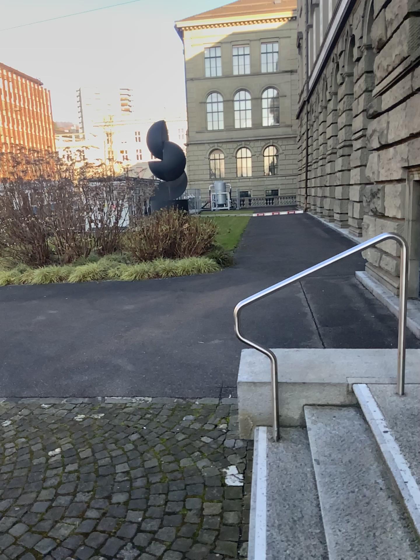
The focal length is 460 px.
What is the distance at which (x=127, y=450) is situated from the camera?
10.0 ft

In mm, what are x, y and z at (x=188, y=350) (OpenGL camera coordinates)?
(-221, -802, -4887)

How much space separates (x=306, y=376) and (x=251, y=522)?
1130 mm

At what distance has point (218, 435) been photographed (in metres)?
3.14

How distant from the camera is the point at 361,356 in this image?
3289mm

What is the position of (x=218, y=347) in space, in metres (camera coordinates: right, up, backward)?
(0.10, -0.78, -4.91)

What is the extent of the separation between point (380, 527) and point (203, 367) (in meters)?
2.64

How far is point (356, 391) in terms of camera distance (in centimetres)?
266

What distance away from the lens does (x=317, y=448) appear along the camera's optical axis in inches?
97.5

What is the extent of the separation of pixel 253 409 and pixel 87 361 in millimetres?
2224

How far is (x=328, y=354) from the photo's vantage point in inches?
131

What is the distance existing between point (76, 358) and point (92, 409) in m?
1.17

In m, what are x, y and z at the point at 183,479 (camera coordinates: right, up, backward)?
(-0.15, -1.20, -2.71)

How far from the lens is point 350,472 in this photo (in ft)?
7.43

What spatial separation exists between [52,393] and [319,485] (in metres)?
2.67

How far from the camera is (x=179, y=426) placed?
332cm

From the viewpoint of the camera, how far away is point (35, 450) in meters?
3.11
